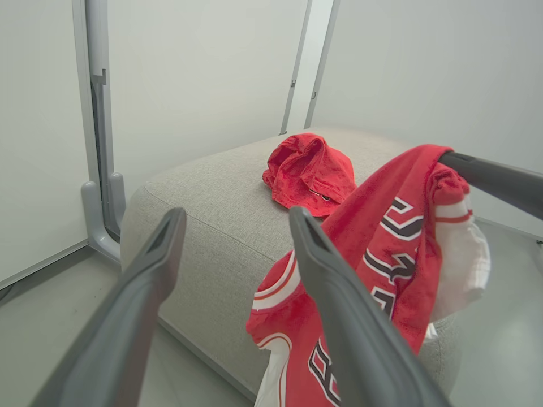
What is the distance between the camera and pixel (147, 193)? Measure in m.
Approximately 0.481 m

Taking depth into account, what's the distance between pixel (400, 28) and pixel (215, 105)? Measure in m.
Approximately 0.840 m

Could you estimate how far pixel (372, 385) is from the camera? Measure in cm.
Approximately 5.5 cm

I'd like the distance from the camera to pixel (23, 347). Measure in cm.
Approximately 50.7 cm

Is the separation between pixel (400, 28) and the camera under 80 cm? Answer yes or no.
No

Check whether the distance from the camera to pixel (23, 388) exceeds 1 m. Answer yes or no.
No

